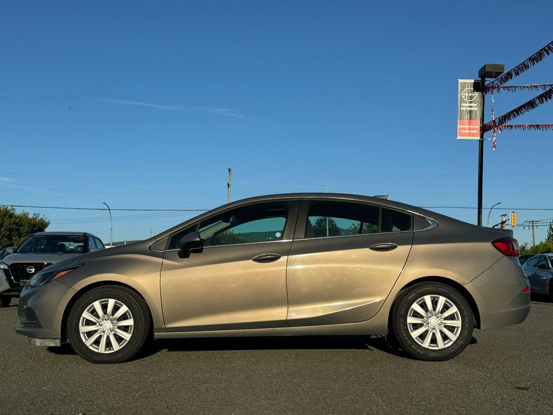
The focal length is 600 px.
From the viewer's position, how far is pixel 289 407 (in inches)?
168

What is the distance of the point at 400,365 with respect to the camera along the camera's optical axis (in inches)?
223

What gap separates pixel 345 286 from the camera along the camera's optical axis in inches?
232

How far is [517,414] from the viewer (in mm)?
4078

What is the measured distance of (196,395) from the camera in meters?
4.59

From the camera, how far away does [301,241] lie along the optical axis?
606 cm

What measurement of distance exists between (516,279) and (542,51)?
10170 mm

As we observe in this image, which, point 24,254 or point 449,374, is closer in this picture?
point 449,374

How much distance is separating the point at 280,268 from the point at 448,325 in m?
1.73

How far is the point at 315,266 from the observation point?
5.89 m

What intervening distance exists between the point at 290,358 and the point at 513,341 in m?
2.98

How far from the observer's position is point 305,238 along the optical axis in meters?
6.08

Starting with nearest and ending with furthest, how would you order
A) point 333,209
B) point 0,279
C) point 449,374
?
point 449,374 < point 333,209 < point 0,279

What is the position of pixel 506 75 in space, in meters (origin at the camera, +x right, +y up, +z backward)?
(6.78, 3.90, -17.69)

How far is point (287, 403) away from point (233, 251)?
6.43ft

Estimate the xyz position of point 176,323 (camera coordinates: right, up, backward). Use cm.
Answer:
(-98, -113, -584)

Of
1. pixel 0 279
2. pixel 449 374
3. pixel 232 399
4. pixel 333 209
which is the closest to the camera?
pixel 232 399

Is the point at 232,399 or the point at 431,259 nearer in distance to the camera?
the point at 232,399

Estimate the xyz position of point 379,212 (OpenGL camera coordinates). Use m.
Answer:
(1.08, -0.06, -6.30)

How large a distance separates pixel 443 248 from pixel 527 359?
54.5 inches

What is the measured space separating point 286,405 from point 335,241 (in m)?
2.11

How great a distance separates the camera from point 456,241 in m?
6.07
